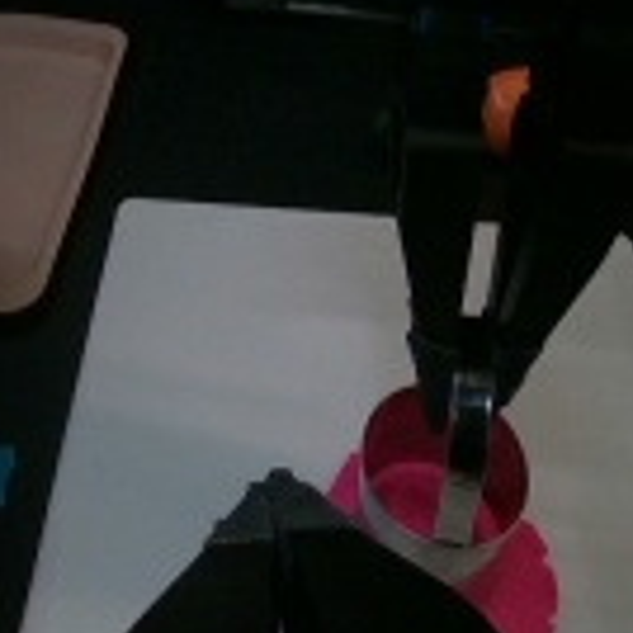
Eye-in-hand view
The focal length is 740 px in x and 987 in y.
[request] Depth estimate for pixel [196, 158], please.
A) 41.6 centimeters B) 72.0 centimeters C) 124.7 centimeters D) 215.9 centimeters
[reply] A
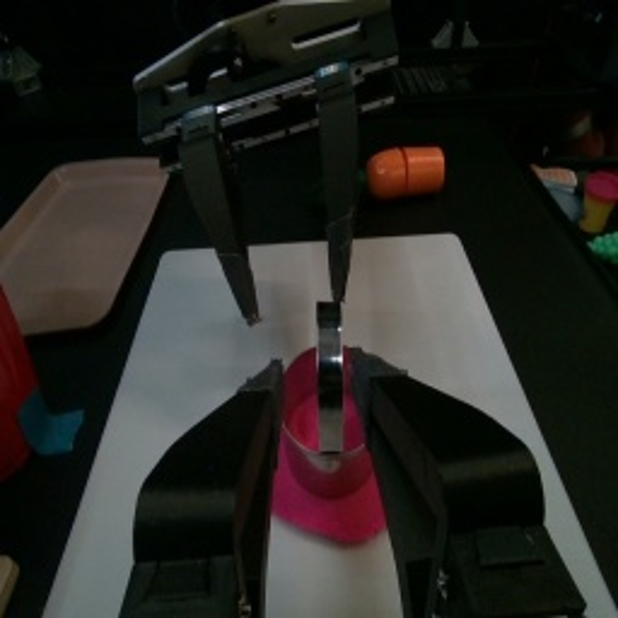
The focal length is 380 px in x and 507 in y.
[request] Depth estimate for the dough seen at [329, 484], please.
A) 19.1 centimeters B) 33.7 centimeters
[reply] A
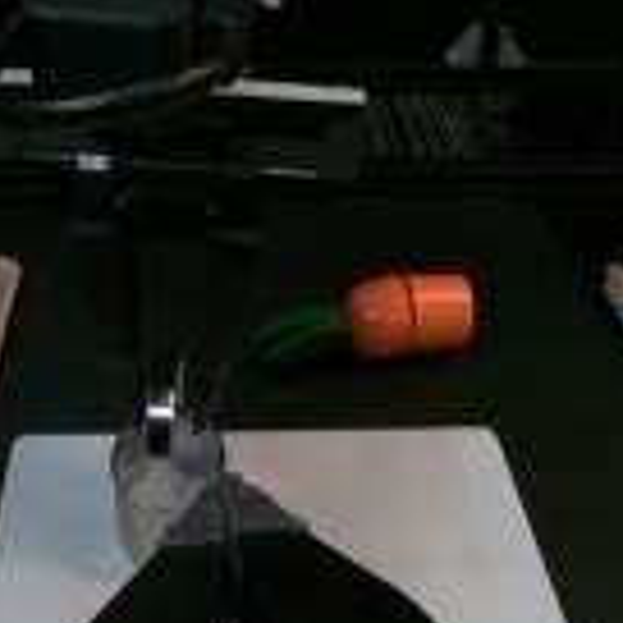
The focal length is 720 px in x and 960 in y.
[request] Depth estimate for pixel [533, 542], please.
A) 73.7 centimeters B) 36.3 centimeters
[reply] B
